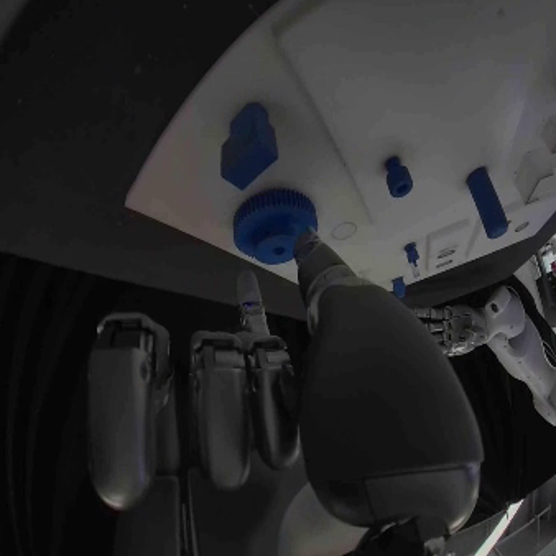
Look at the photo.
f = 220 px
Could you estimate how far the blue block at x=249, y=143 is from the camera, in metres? 0.071 m.
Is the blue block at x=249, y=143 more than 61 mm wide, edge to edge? Nope.
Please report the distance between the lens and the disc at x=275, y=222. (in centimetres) Estimated at 13.3 cm.
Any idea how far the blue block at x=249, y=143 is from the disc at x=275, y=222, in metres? ~0.062 m
